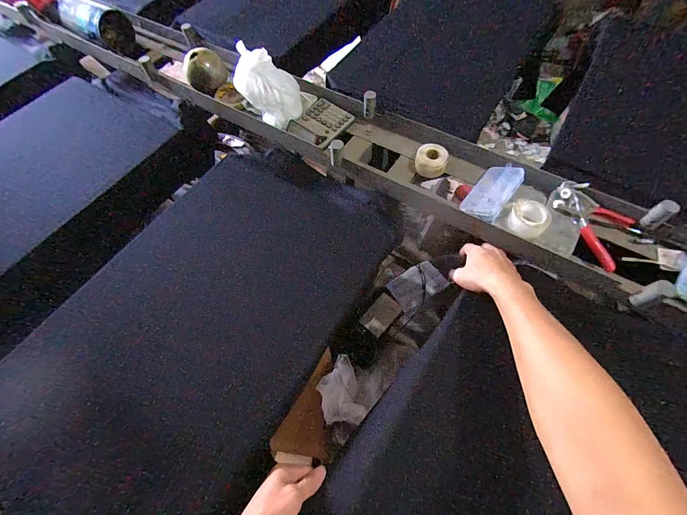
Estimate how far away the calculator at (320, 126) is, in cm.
71.3
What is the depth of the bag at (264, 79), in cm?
69.8
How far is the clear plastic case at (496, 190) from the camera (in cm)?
59.3
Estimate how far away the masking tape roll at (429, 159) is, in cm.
65.8
